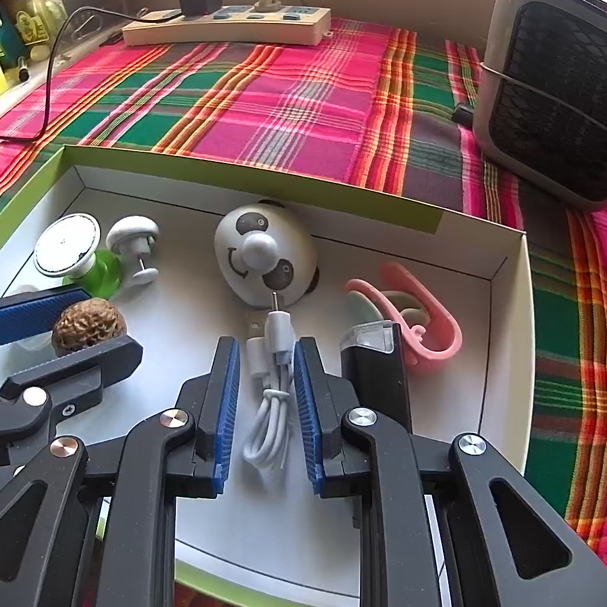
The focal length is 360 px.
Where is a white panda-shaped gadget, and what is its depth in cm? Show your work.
Position in the image: (263, 249)
Opposite edges: (232, 210), (298, 298)
Size in the image = sqrt((298 - 232)^2 + (298 - 210)^2) = 110 px
Physical size ≈ 4.5 cm
Depth = focal length * physical size / size in the image = 360 * 4.5 / 110 = 14.7 cm
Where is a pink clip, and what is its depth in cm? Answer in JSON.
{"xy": [443, 334], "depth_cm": 11.9}
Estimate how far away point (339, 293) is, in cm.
14.9
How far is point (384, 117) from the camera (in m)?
0.230
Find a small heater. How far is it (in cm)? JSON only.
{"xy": [547, 119], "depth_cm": 14.5}
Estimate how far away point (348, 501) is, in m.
0.101
